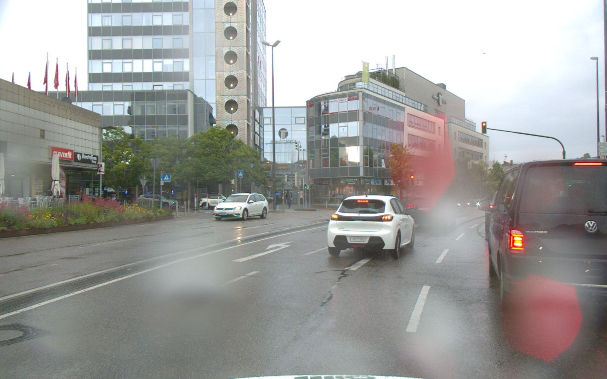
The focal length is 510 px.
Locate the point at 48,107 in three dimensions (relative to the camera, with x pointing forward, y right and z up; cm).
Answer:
(3581, -1821, 528)

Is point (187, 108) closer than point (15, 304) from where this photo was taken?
No

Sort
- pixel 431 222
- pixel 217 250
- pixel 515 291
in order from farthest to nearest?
pixel 431 222 > pixel 217 250 > pixel 515 291

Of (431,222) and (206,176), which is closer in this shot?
(431,222)

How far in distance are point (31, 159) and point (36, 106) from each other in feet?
11.6

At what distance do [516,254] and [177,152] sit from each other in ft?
220

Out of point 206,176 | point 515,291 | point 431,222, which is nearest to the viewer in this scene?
point 515,291

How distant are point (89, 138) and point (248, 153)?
28.3 metres

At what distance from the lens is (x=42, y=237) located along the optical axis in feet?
56.8

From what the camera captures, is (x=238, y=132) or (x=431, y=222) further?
(x=238, y=132)

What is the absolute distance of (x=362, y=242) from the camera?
11549mm

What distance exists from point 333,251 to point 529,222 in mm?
6445

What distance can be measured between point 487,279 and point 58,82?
4044 centimetres

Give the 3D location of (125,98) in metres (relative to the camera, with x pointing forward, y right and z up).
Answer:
(76.81, -27.46, 12.65)

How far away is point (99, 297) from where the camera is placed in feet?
24.2

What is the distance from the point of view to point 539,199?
592 cm

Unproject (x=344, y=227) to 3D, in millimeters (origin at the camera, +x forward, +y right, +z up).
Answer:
(11758, 838, -896)

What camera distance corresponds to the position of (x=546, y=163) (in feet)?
19.9

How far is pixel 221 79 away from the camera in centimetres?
7662

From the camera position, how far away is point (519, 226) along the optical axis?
20.3 feet

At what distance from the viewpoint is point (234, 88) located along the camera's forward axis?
79.1 m

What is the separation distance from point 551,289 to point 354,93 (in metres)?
71.4

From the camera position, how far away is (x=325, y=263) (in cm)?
1129
